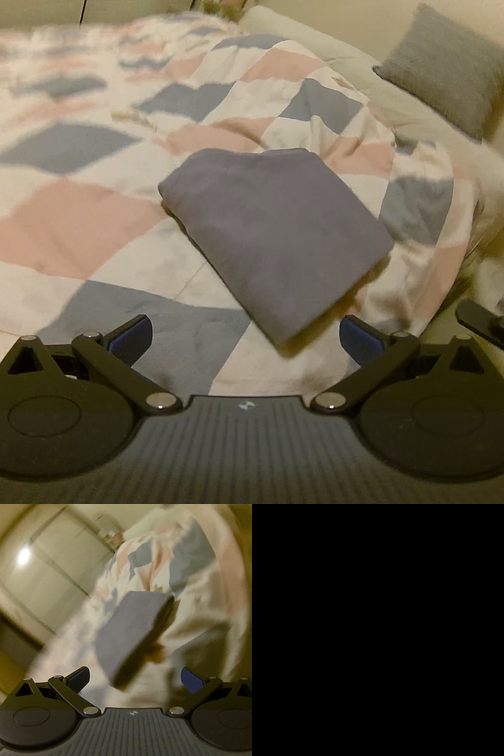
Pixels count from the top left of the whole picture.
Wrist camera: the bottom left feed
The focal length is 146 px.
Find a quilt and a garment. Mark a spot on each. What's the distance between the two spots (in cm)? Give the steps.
Quilt: pixel (193, 562), depth ~ 26.1 cm
Garment: pixel (134, 630), depth ~ 28.9 cm
Gap across the image ~ 19.1 cm
Depth gap = 28.9 - 26.1 = 2.8 cm
Straight-line distance = sqrt(gap across the image**2 + depth gap**2) = sqrt(19.1**2 + 2.8**2) = 19.3 cm
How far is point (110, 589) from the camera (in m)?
0.693
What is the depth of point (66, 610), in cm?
225.8
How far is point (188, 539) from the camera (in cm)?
26.8
